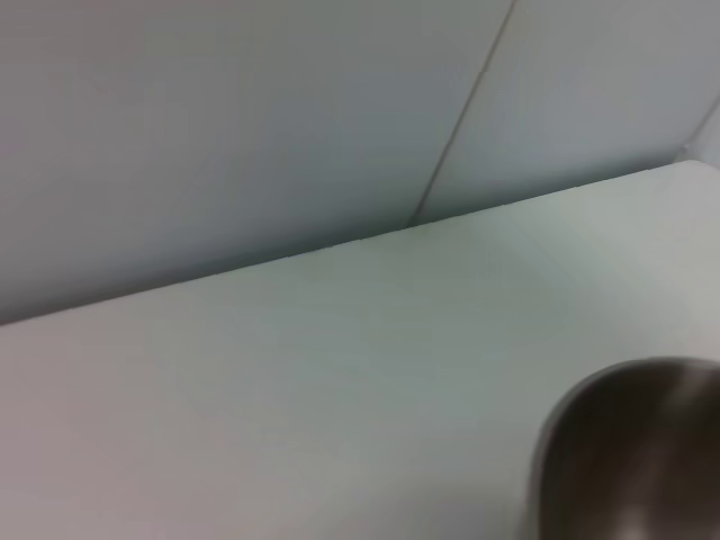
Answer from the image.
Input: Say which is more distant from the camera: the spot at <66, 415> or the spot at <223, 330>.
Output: the spot at <223, 330>
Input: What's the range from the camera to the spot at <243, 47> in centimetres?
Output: about 27.6 cm
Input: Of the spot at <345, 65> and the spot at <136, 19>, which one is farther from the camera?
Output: the spot at <345, 65>
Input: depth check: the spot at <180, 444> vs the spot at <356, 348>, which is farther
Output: the spot at <356, 348>
